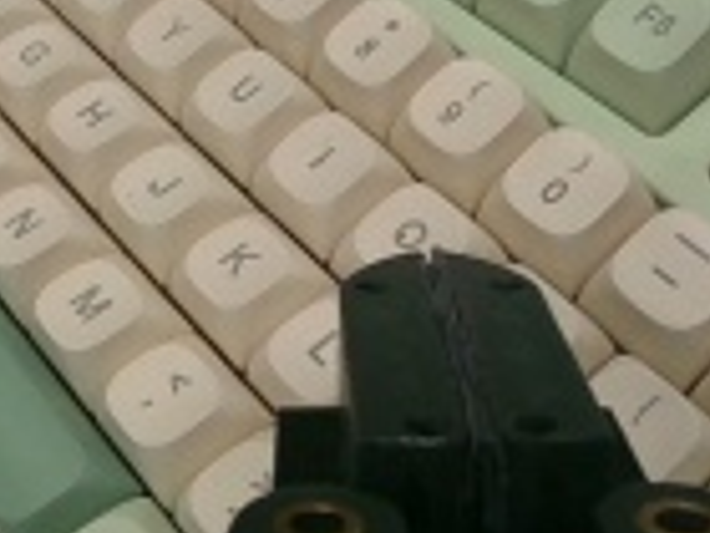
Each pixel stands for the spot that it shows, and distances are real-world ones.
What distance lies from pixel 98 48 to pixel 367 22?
48 mm

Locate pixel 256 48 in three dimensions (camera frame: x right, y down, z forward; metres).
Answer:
(-0.016, -0.035, 0.177)

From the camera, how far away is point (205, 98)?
167mm

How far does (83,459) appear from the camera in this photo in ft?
0.454

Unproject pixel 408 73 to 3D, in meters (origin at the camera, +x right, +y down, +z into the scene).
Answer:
(0.008, -0.028, 0.160)

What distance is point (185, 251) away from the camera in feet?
0.509

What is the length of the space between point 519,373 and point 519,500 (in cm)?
1.1

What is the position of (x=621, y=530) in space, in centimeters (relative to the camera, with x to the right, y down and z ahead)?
(1.6, 1.6, 6.7)

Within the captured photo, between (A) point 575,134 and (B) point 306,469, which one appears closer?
(B) point 306,469

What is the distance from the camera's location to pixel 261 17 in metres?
0.174

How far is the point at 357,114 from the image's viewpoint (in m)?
0.164

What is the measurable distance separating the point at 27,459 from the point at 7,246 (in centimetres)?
3.4

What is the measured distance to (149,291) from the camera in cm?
15.3

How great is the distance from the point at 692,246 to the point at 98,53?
0.103 metres

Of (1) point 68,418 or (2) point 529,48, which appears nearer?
(1) point 68,418

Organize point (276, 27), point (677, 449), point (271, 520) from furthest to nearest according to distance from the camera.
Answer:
1. point (276, 27)
2. point (677, 449)
3. point (271, 520)

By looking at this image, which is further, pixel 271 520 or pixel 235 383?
pixel 235 383

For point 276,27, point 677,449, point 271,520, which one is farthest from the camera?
point 276,27

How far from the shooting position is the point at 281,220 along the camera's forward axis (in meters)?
0.158

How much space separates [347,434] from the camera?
0.268ft

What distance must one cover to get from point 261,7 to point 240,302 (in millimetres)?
53

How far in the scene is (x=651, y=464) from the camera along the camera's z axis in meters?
0.125

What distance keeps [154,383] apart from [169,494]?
15mm
